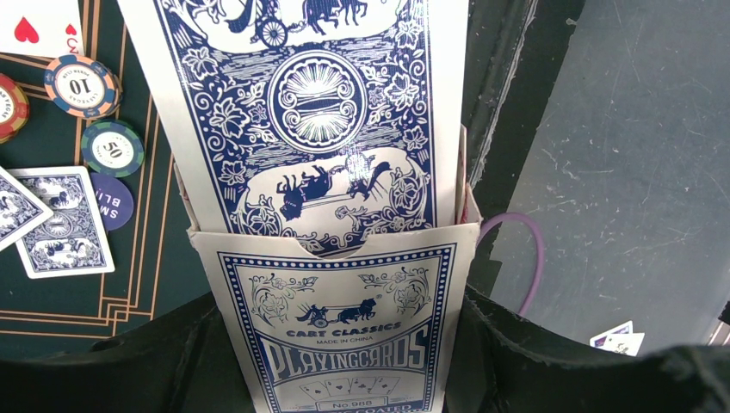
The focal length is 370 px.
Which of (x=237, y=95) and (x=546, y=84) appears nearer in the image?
(x=237, y=95)

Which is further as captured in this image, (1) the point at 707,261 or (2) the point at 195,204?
(1) the point at 707,261

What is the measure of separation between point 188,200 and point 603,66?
1.313ft

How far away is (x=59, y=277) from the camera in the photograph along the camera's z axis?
29.5 cm

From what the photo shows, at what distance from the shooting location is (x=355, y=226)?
9.0 cm

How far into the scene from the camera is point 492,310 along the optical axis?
0.308 ft

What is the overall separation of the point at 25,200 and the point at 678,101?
0.60 m

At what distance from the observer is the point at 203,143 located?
0.08 meters

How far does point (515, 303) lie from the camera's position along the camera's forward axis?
415mm

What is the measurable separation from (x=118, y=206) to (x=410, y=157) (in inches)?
11.28

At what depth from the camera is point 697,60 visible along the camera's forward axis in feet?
1.23

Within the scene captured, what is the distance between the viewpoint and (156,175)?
28.9 cm

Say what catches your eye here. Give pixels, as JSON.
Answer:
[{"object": "card box", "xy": [343, 330]}]

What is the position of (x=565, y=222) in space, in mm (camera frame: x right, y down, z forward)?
(210, 14, 397)

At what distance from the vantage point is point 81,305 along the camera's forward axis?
0.30 metres

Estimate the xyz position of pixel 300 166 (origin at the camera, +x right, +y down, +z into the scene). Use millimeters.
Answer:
(-16, -10, 82)

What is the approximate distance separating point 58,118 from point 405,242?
0.990ft

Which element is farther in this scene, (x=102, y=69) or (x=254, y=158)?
(x=102, y=69)
